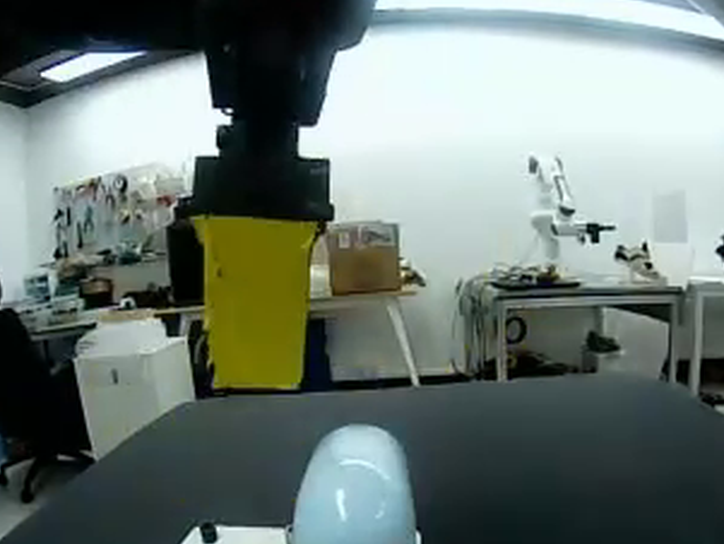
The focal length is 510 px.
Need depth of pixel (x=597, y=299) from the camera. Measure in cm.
Around 217.4 cm.
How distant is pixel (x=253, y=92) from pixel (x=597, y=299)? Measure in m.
I'd say 2.348 m.
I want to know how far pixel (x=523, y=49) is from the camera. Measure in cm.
Roughly 299.9 cm from the viewpoint.
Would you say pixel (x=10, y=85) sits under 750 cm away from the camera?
Yes
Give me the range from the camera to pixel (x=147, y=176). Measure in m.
I'd say 3.235 m.
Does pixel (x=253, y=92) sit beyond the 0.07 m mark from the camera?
Yes
